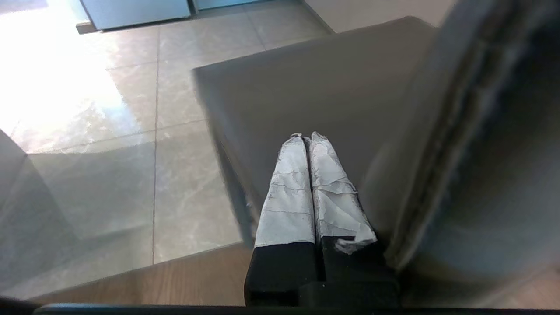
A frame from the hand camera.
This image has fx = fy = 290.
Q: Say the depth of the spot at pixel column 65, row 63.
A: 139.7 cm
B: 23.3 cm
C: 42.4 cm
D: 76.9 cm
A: A
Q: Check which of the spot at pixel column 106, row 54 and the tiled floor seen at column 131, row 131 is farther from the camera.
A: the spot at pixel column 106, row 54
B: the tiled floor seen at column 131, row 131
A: A
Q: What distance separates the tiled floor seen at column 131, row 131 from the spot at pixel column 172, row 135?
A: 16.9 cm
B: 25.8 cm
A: A
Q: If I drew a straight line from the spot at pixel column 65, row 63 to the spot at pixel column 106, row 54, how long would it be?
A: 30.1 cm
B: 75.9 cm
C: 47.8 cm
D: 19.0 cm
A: D
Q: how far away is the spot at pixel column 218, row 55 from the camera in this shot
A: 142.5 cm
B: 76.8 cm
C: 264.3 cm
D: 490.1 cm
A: A
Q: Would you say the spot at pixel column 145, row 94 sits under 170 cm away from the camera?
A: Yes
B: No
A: A
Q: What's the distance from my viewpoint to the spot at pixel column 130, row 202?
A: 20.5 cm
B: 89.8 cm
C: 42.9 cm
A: B
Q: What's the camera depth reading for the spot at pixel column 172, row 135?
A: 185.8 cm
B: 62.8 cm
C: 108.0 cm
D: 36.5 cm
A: C
